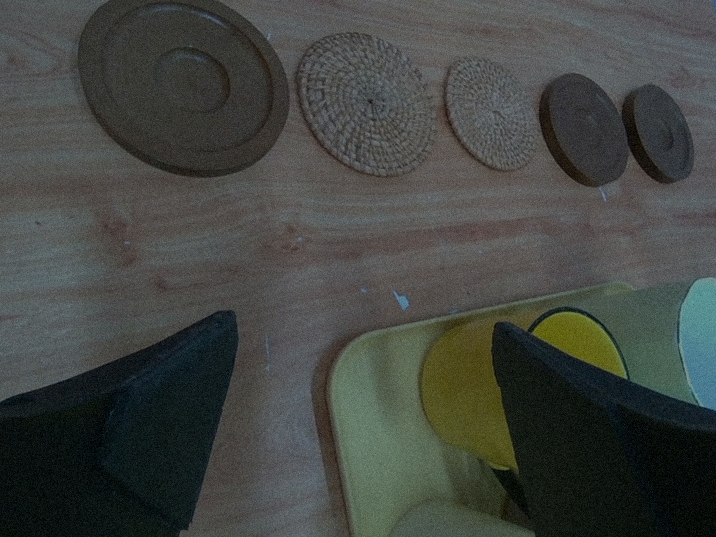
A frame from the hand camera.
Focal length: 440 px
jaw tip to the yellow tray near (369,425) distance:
0.13 m
